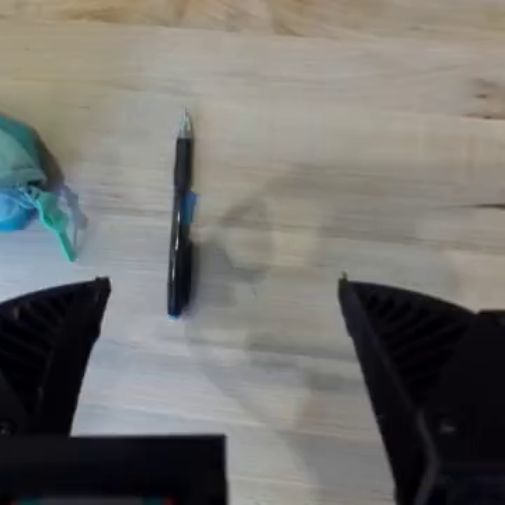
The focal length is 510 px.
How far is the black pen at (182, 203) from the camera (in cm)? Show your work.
Actual size ≈ 14.7 cm
Edges: (178, 316), (186, 111)
Size in pixels = sqrt((186 - 178)^2 + (316 - 111)^2) = 205 px
Distance from the camera = focal length * actual size / size in pixels = 510 * 14.7 / 205 = 36.6 cm
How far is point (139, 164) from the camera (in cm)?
37.5
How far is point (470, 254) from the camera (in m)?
0.358
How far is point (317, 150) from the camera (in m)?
0.363
